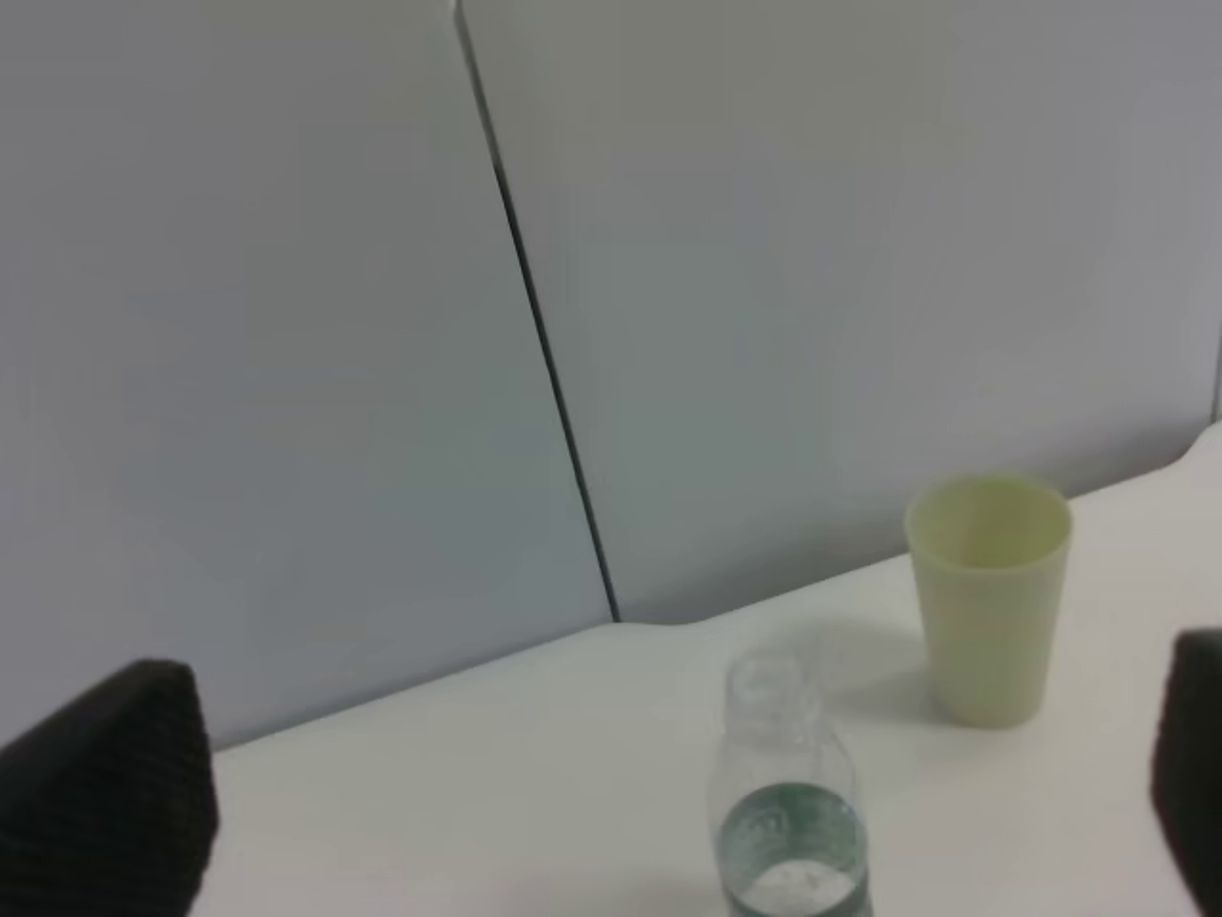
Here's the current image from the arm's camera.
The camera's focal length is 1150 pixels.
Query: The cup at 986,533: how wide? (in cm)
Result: Roughly 5.4 cm.
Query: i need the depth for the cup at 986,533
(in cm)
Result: Roughly 50.8 cm.
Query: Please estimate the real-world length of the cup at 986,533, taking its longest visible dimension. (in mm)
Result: Roughly 108 mm.
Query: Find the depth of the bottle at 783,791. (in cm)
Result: Roughly 37.4 cm.
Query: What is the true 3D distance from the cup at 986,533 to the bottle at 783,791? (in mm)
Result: Roughly 187 mm.
